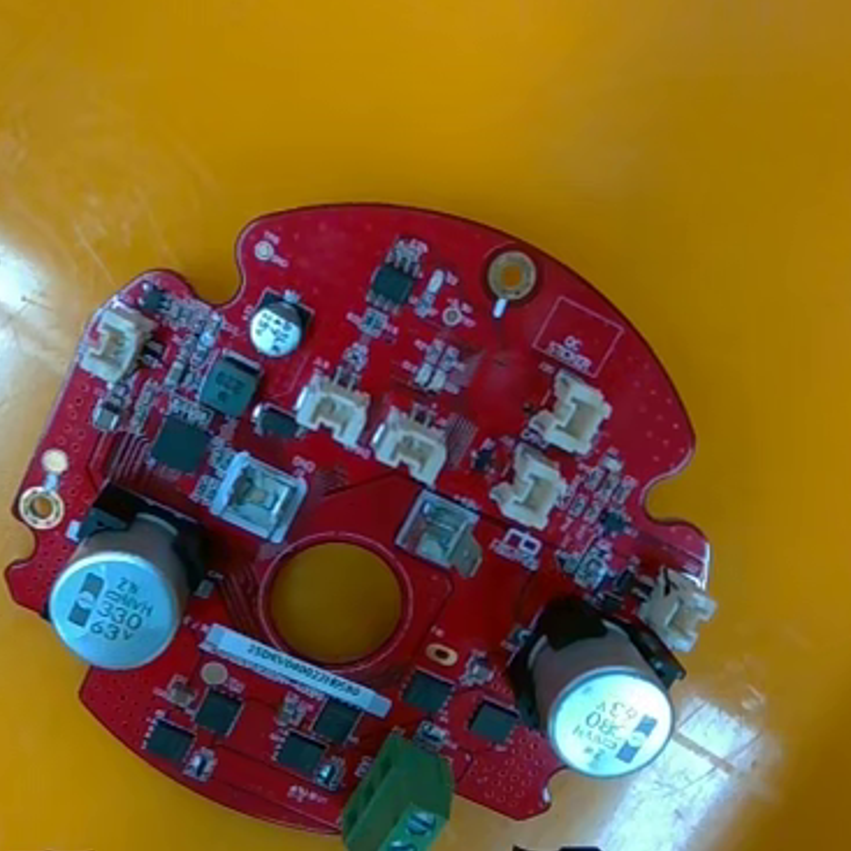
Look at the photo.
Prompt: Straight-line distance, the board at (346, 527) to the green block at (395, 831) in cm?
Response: ~4.0 cm

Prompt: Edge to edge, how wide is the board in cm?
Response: ~8.4 cm

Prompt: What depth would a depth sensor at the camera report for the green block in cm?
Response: ~12.0 cm

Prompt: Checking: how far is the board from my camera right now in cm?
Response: ~12.3 cm

